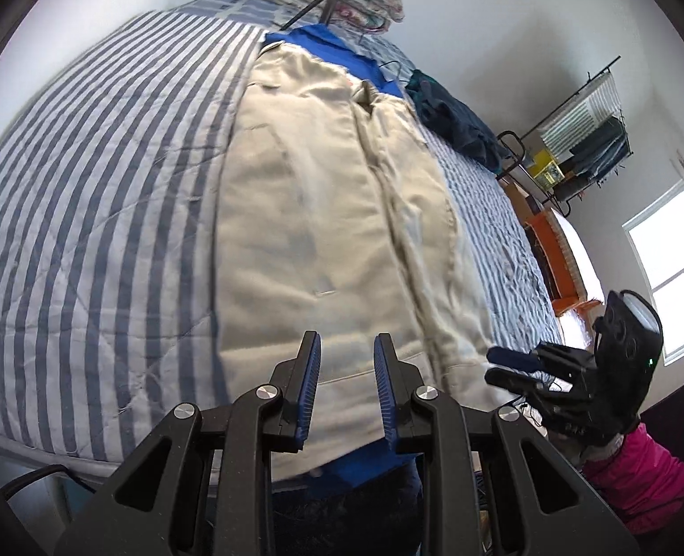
How far away from the viewer does the blue garment at column 341, row 48 sit? [cm] Round it. Tell me briefly.

The blue garment at column 341, row 48 lies at roughly 47 cm from the camera.

From this vantage point, how far off is pixel column 412, row 298? [cm] Round it. Tell me briefly.

In this image, the depth of pixel column 412, row 298 is roughly 23 cm.

Would you say pixel column 480, row 176 is behind pixel column 247, row 205, depth-wise, from the camera's view? Yes or no?

Yes

